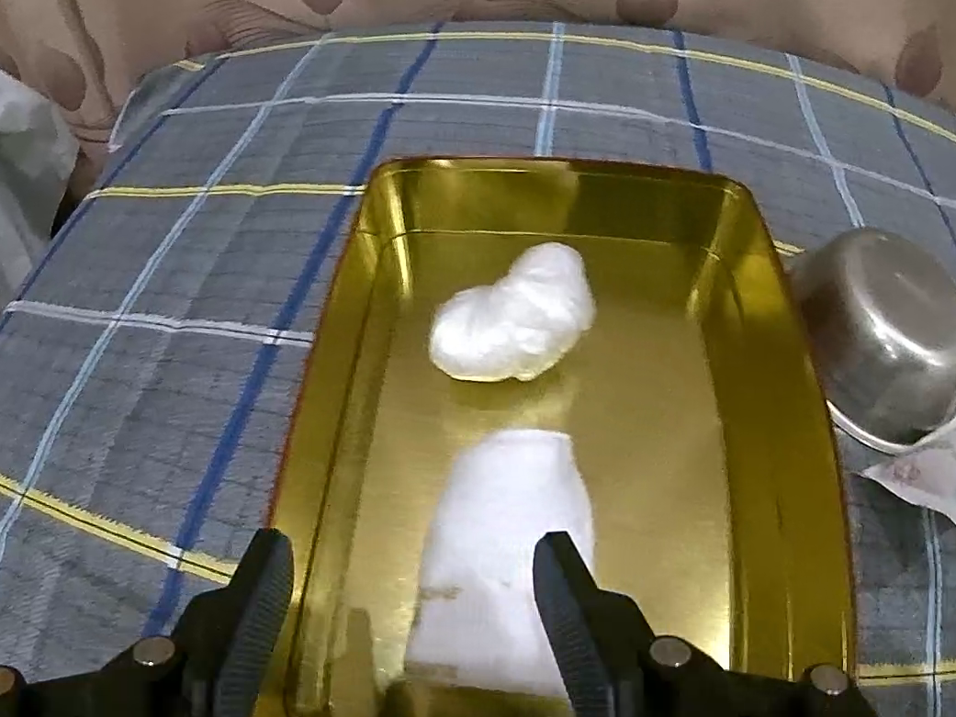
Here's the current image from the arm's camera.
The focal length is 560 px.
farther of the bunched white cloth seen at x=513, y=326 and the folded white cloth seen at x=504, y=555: bunched white cloth
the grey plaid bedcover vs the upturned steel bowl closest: upturned steel bowl
